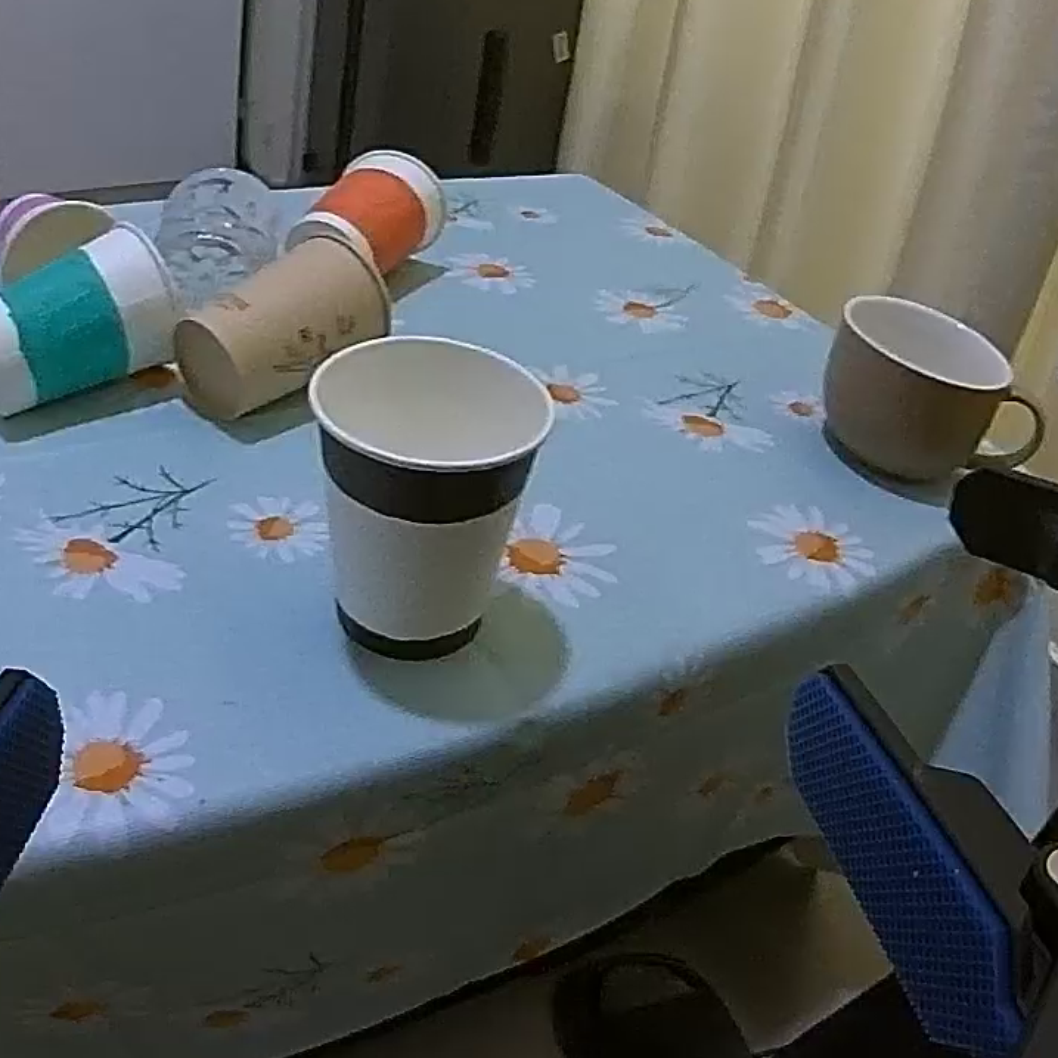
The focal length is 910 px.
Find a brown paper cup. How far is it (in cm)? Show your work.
Position in the image: (316, 300)
Endpoints: (186, 389), (374, 268)
Size in the image = sqrt((374 - 186)^2 + (389 - 268)^2) = 224 px
Actual size: about 10.4 cm
Depth = focal length * actual size / size in the image = 910 * 10.4 / 224 = 42.2 cm
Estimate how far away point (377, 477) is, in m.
0.257
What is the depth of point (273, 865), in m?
0.264
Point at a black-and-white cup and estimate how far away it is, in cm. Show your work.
Position in the image: (430, 427)
Endpoints: (348, 635), (453, 340)
Size in the image = sqrt((453 - 348)^2 + (635 - 340)^2) = 313 px
Actual size: about 10.6 cm
Depth = focal length * actual size / size in the image = 910 * 10.6 / 313 = 30.8 cm
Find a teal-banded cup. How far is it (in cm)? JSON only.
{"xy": [86, 320], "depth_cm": 38.6}
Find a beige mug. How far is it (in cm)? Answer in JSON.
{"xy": [914, 387], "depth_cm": 39.7}
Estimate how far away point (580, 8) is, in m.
1.355
